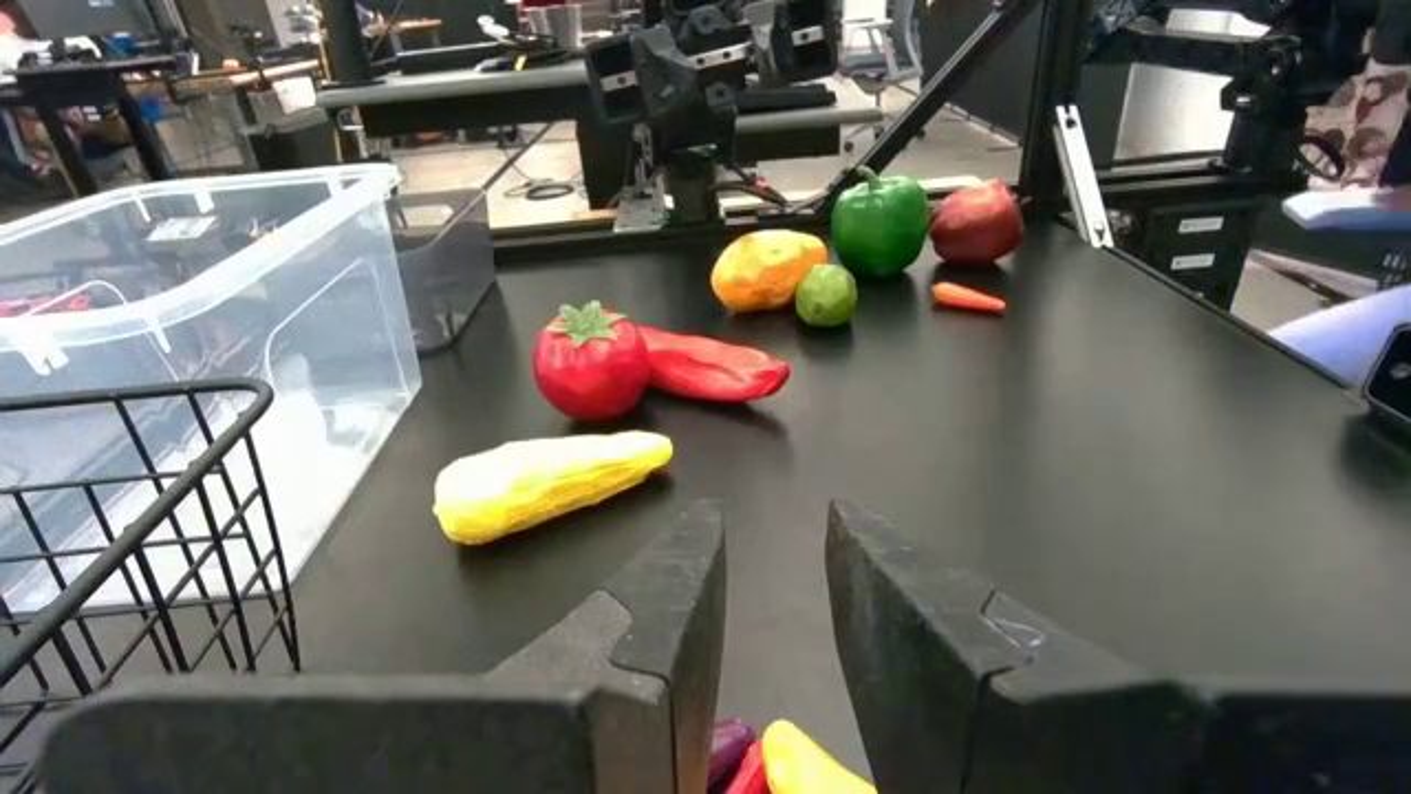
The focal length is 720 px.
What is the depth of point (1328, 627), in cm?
27.3
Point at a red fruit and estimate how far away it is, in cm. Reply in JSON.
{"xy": [589, 349], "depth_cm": 41.2}
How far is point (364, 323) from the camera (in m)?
0.42
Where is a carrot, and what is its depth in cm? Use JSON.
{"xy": [957, 296], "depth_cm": 55.1}
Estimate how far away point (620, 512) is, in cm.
36.6
